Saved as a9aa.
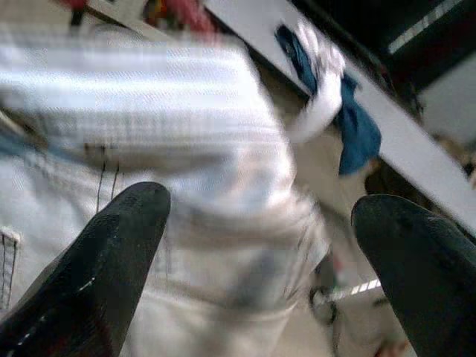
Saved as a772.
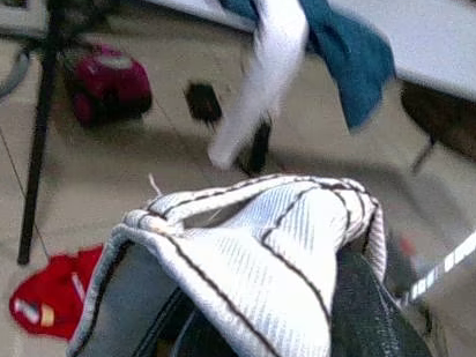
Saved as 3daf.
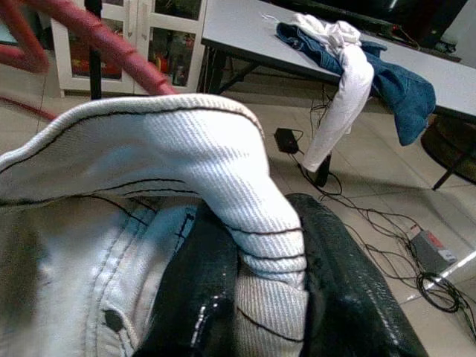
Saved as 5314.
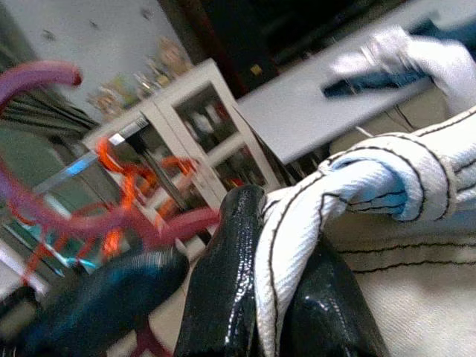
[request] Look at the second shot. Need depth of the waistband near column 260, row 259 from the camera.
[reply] The waistband near column 260, row 259 lies at roughly 6.3 cm from the camera.
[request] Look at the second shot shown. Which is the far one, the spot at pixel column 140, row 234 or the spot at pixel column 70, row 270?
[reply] Seen from the camera, of the spot at pixel column 140, row 234 and the spot at pixel column 70, row 270 the further one is the spot at pixel column 70, row 270.
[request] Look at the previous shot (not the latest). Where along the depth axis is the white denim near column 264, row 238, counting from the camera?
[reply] Judging by eye, the white denim near column 264, row 238 is 6.1 cm from the camera.
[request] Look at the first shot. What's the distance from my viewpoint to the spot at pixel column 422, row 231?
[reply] The depth of the spot at pixel column 422, row 231 is 7.2 cm.
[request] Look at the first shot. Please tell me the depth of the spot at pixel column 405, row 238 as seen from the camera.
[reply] Relative to the camera, the spot at pixel column 405, row 238 sits at a depth of 7.6 cm.
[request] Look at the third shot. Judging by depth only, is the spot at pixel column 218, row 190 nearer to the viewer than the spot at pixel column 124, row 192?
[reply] yep
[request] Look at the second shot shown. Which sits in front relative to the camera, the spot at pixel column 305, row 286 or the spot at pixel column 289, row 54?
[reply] When the spot at pixel column 305, row 286 and the spot at pixel column 289, row 54 are compared by distance to the camera, the closer is the spot at pixel column 305, row 286.
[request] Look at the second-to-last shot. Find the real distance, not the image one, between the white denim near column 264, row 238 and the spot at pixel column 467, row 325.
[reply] The white denim near column 264, row 238 and the spot at pixel column 467, row 325 sit about 144.9 cm from each other.
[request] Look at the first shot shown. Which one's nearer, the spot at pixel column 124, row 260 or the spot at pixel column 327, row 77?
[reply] Weighing the spot at pixel column 124, row 260 against the spot at pixel column 327, row 77 for camera distance, the nearer is the spot at pixel column 124, row 260.
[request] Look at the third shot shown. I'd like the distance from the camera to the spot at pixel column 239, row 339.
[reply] The distance between the lens and the spot at pixel column 239, row 339 is 6.4 cm.
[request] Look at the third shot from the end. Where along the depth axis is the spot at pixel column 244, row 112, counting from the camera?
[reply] The distance between the camera and the spot at pixel column 244, row 112 comes out to 78.5 cm.
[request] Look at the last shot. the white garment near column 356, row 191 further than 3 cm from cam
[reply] yep
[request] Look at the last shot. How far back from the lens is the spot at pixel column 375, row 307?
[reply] The scene depth at the spot at pixel column 375, row 307 is 8.8 cm.
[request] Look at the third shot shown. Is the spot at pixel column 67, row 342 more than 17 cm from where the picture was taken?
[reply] nope
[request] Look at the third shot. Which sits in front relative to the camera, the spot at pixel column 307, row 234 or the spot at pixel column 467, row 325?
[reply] Depth-wise, of the spot at pixel column 307, row 234 and the spot at pixel column 467, row 325, the nearer is the spot at pixel column 307, row 234.
